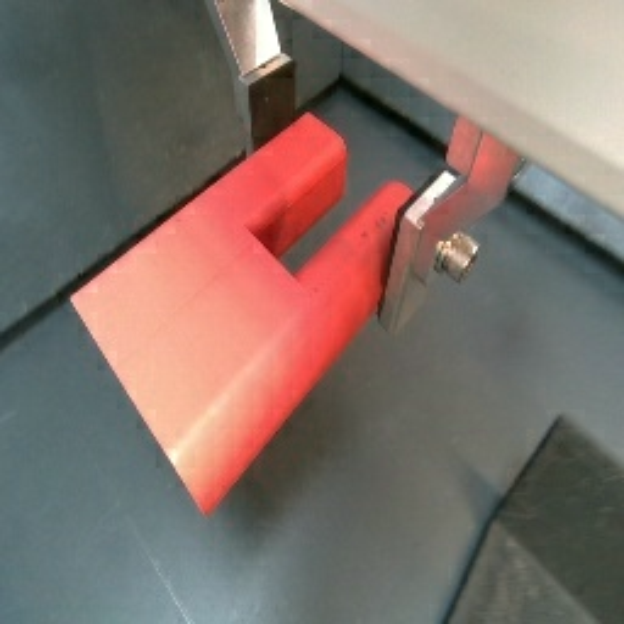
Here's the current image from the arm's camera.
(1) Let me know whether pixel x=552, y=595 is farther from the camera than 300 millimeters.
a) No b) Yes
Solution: a) No
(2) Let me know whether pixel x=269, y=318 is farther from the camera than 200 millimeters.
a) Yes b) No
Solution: b) No
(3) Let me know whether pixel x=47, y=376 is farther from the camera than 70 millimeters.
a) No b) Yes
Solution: b) Yes
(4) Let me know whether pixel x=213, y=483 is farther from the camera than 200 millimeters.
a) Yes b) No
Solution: b) No
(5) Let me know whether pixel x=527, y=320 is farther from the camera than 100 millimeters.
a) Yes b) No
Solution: a) Yes
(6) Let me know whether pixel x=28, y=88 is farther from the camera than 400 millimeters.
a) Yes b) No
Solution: b) No
